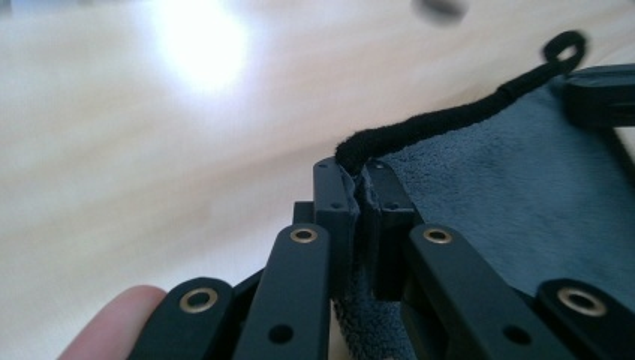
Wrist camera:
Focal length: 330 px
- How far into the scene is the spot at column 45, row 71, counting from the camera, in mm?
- Roughly 178 mm.
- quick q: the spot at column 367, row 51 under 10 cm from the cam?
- no
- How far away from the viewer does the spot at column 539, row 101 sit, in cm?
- About 19.9 cm.
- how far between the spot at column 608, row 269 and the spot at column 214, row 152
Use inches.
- approx 8.6 in
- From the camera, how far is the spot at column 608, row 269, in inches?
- I'd estimate 6.8 in.
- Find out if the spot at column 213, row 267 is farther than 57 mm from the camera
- yes
